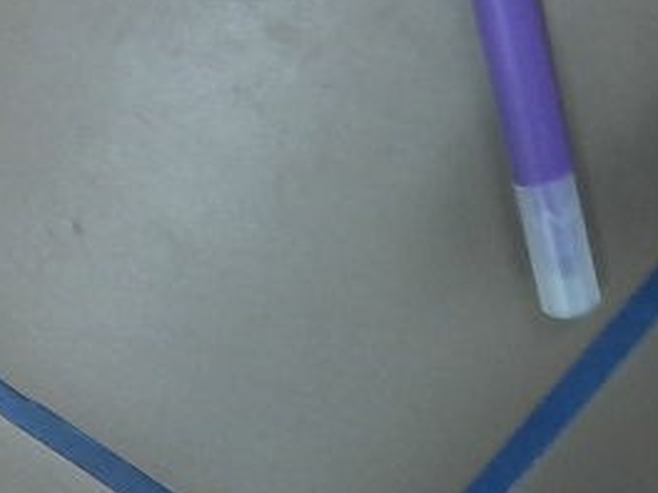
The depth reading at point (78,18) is 11in.
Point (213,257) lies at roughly 12in from the camera.
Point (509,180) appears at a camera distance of 11in.
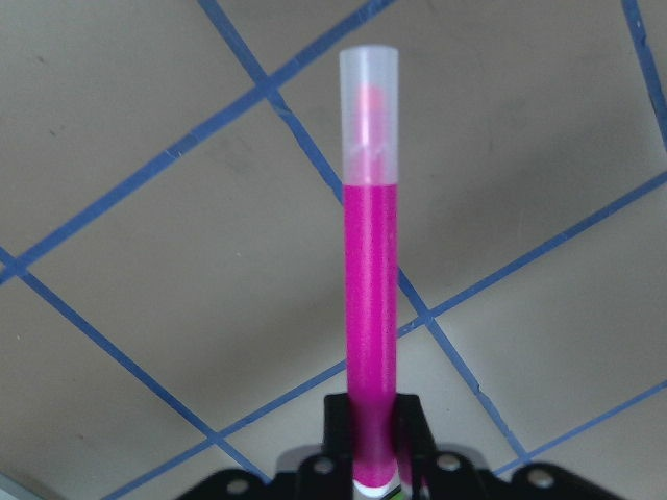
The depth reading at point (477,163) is 15in.
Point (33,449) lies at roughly 18in from the camera.
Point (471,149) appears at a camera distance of 15in.
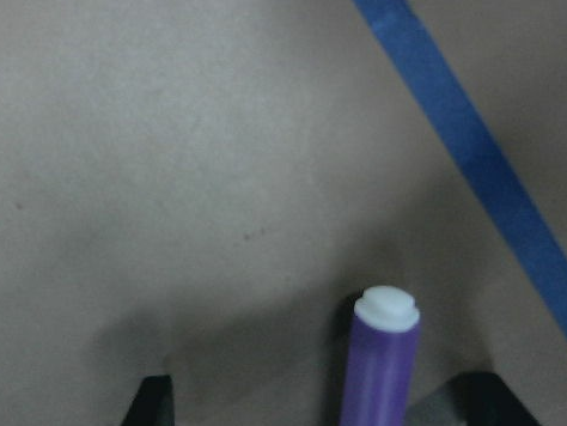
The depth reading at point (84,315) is 6in.
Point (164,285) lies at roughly 6in from the camera.
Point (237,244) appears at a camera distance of 6in.
